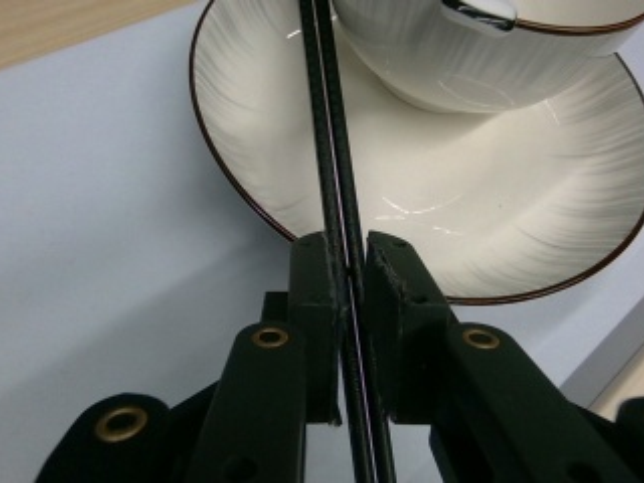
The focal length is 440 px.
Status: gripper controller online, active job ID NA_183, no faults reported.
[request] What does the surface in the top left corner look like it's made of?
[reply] Light wood
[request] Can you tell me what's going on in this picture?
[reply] A black gripper holds a pair of long, thin dark sticks over pale dishes with dark rims.
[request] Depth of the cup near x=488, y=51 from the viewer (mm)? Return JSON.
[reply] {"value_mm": 130}
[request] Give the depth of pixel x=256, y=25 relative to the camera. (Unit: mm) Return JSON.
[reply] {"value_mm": 186}
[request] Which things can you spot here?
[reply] A black gripper, two thin dark sticks, a dark-rimmed dish, a cup or bowl on it, a shiny silver piece at its rim, and a white surface.
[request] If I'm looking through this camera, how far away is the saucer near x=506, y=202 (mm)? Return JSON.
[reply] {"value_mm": 180}
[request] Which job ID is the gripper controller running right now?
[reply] NA_183
